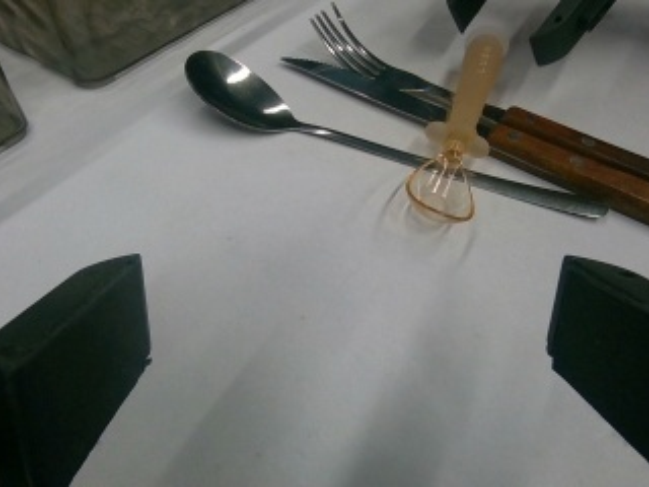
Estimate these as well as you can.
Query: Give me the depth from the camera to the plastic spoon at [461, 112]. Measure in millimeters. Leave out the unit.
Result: 192
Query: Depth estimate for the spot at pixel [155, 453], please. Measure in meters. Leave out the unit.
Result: 0.112
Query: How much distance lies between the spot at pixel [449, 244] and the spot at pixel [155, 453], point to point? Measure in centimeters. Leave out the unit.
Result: 11.9
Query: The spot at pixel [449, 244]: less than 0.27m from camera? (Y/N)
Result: Y
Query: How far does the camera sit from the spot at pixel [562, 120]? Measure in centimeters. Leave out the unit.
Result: 22.4
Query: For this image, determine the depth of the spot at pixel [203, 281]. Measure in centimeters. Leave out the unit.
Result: 14.5
